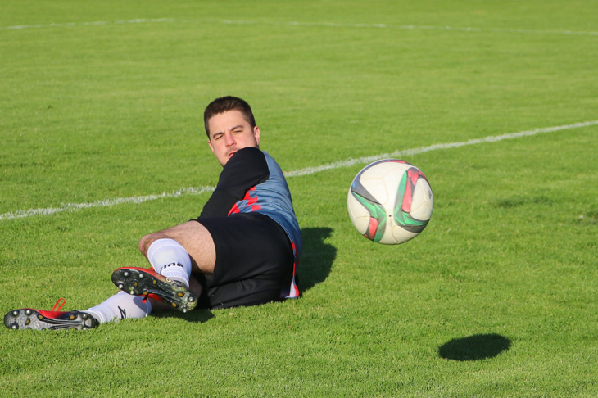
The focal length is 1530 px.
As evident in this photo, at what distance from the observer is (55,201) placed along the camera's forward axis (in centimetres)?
1569

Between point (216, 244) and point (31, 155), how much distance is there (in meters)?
9.91

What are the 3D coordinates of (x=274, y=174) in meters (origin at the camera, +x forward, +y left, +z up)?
(11.69, 0.19, 0.18)

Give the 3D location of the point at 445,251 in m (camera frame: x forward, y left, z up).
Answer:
(13.57, -1.29, -0.47)

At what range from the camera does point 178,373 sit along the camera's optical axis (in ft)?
27.5

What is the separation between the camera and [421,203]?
9903 millimetres

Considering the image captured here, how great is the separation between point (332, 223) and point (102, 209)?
2.31 m

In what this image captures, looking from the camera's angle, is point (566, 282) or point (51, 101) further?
point (51, 101)

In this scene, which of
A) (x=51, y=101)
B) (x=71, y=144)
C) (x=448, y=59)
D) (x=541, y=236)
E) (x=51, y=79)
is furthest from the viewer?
(x=448, y=59)

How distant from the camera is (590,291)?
38.4ft

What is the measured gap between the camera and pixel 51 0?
63517 millimetres

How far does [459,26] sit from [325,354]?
148ft

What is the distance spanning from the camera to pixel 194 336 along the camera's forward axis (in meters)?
9.52

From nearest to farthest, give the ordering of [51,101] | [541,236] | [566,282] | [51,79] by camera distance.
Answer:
[566,282], [541,236], [51,101], [51,79]

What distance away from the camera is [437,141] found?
2303cm

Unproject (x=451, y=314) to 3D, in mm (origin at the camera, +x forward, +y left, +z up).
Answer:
(10575, -1053, -799)

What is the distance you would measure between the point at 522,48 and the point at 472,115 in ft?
58.9

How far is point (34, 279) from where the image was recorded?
37.3ft

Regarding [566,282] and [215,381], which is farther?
[566,282]

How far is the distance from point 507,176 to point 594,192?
182 centimetres

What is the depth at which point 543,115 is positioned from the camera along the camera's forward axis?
89.5 ft

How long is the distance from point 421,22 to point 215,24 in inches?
311

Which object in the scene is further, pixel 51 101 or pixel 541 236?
pixel 51 101
